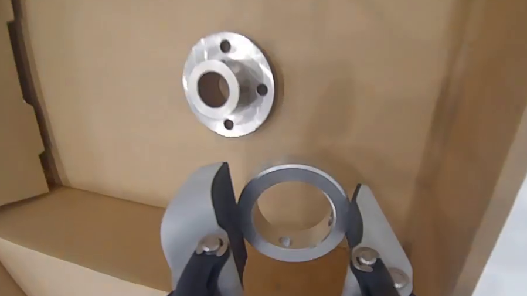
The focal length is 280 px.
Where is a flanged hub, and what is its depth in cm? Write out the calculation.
Pixel: (233, 110)
Edges: (210, 35), (247, 134)
Span in pixels = √((247 − 210)² + (134 − 35)²) = 106 px
Actual span ≈ 5.7 cm
Distance = focal length × actual span / span in pixels = 280 × 5.7 / 106 = 15.1 cm
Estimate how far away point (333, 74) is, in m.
0.149
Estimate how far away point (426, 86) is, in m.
0.140
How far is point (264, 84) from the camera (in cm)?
15.4
